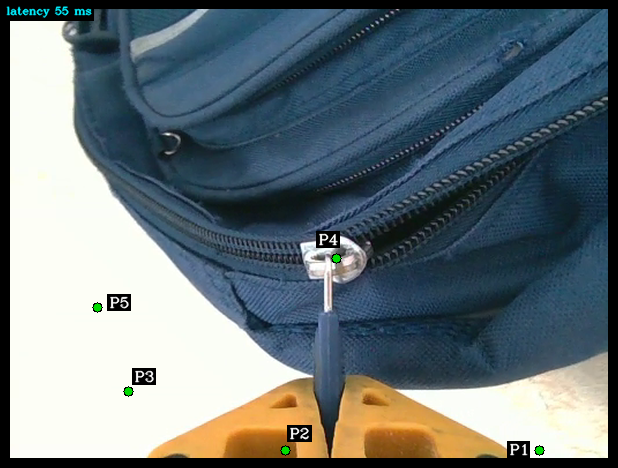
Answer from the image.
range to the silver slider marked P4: 9 cm
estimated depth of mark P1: 14 cm
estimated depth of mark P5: 28 cm
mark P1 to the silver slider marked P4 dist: 11 cm
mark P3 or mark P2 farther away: Mark P3
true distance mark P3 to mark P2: 21 cm
